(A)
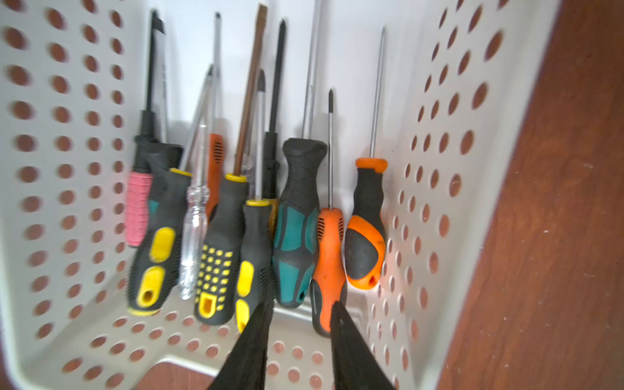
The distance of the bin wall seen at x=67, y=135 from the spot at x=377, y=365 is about 18.6 cm.
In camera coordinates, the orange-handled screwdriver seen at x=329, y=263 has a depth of 14.7 cm.
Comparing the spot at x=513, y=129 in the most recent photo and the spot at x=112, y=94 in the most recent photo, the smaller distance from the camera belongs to the spot at x=513, y=129 in the most recent photo.
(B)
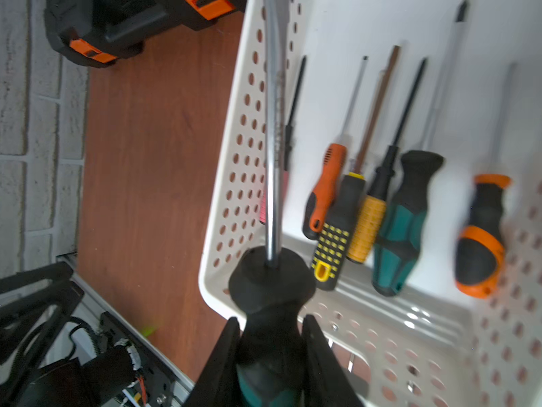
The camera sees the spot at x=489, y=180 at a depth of 15.5 cm.
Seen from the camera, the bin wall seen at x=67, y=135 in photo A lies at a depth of 12.7 cm.
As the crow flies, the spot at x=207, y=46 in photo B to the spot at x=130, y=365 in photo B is 46.4 cm.
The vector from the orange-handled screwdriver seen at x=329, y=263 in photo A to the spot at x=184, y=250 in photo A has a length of 9.3 cm.
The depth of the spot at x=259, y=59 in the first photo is 14.5 cm.
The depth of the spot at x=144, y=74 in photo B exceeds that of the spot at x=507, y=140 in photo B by 19.5 cm.
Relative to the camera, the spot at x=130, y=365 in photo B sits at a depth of 37.4 cm.
